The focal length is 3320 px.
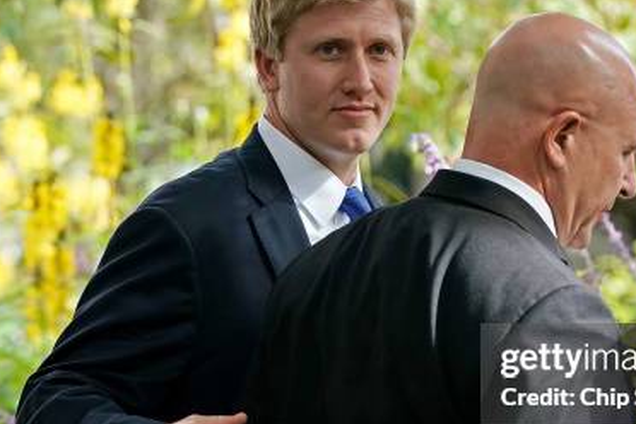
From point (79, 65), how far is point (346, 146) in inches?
267

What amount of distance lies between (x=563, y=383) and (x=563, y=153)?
1.96 feet

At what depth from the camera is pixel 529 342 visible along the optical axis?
4.77 meters

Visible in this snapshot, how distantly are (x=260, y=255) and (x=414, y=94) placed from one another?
9.24 metres

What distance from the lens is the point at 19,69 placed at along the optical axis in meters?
13.3

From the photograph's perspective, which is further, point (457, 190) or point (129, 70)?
point (129, 70)

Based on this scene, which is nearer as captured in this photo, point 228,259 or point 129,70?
point 228,259

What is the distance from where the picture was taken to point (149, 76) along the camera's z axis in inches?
663

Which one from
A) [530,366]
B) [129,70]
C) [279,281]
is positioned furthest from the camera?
[129,70]

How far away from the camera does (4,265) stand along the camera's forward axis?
56.1 ft

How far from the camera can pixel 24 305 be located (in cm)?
1204

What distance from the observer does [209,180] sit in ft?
20.9

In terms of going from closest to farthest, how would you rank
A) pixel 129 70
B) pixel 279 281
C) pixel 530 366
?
pixel 530 366, pixel 279 281, pixel 129 70

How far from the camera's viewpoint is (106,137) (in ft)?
38.0

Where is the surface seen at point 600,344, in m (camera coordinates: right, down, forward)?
(0.42, 0.20, 4.88)

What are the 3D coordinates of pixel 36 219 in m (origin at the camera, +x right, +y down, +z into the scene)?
(-0.96, 0.03, 11.40)

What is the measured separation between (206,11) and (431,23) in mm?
1028

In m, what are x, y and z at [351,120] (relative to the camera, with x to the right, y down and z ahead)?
(0.07, -0.18, 6.47)

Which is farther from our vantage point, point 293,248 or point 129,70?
point 129,70

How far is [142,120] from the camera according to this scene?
1478cm

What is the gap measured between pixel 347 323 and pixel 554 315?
449 mm

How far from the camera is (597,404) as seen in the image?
4806 millimetres

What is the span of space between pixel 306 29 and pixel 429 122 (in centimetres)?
861
